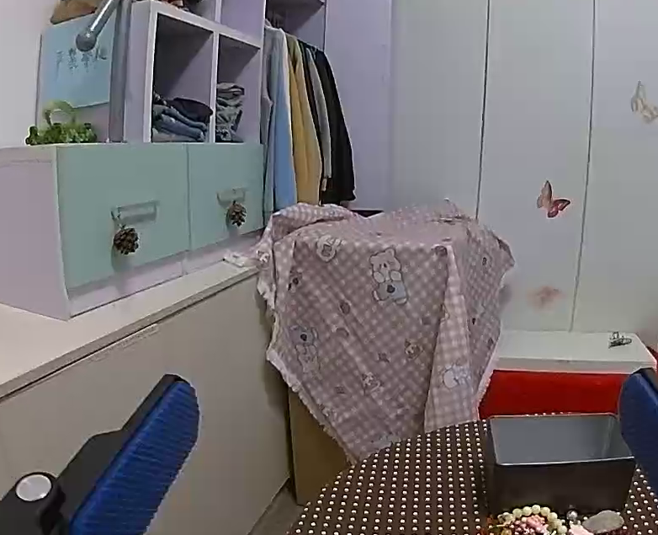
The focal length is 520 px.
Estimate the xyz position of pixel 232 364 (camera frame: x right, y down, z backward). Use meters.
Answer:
(-0.221, 0.219, -1.154)

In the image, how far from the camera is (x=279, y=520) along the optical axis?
1392 millimetres

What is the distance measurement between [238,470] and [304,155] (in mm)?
876

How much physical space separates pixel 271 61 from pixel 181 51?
1.035 ft

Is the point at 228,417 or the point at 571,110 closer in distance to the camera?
the point at 228,417

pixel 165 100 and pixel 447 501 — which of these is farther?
pixel 165 100

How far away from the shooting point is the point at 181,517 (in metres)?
0.95

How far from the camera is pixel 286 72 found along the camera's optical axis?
1.41 meters

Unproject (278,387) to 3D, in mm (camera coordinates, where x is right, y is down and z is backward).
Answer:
(-142, 328, -1396)

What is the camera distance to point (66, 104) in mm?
970

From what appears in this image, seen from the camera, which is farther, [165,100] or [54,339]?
[165,100]

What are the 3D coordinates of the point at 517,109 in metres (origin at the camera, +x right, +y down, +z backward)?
(0.660, -0.563, -1.701)

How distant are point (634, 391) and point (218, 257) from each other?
1199 mm

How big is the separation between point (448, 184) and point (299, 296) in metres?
0.82

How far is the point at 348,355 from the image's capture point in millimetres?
1281

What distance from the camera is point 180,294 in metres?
1.00

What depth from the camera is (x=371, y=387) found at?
1265 mm

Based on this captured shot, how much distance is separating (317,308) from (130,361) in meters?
0.57

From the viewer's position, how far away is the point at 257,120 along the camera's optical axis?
1406 mm

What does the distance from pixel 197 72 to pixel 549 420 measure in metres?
1.07

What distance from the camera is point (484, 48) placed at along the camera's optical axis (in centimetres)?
169.0

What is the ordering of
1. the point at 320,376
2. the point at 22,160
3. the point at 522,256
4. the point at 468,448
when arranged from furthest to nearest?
the point at 522,256 > the point at 320,376 > the point at 22,160 > the point at 468,448

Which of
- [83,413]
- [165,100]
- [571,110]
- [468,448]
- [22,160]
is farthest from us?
[571,110]
